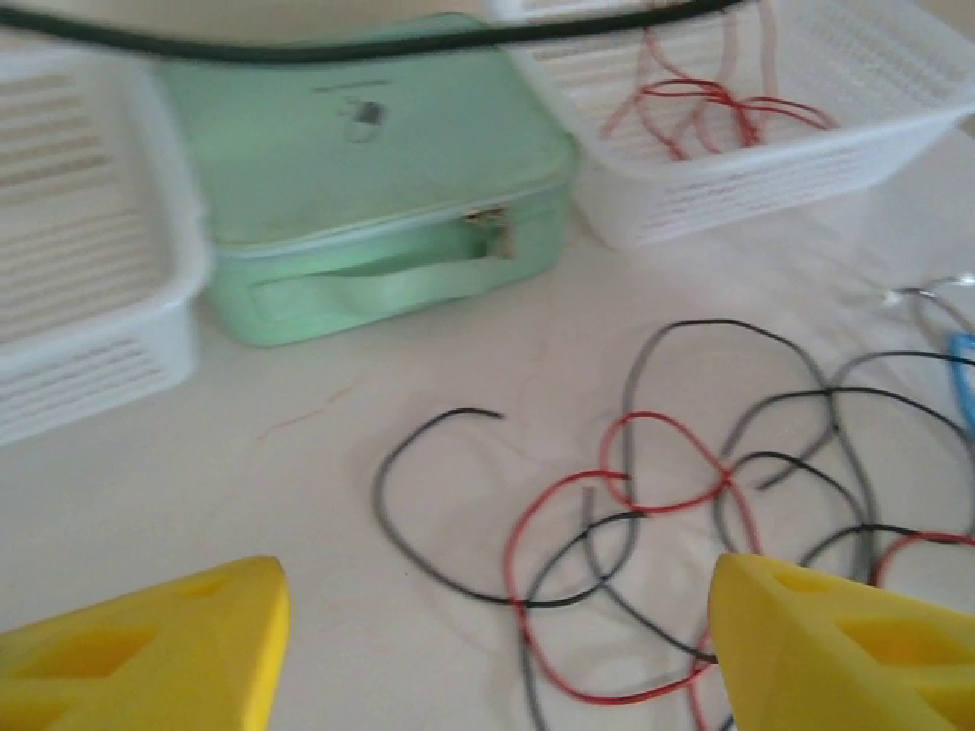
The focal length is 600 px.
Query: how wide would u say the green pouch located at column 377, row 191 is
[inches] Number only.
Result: 8.6
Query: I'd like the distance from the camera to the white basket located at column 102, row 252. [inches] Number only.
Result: 16.6
